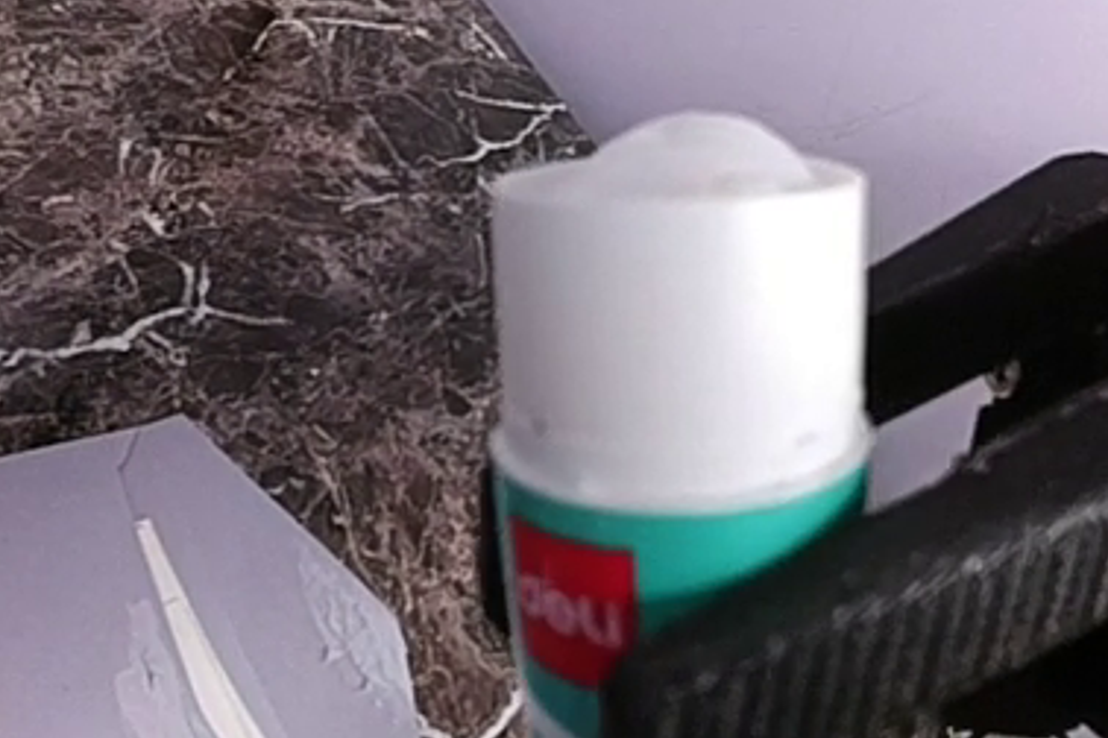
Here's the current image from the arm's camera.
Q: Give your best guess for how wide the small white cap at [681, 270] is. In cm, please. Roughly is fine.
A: 2 cm
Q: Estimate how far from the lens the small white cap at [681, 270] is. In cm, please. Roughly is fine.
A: 5 cm
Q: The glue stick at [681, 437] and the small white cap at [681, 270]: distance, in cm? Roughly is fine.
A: 1 cm
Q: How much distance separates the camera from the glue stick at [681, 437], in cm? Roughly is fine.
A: 6 cm
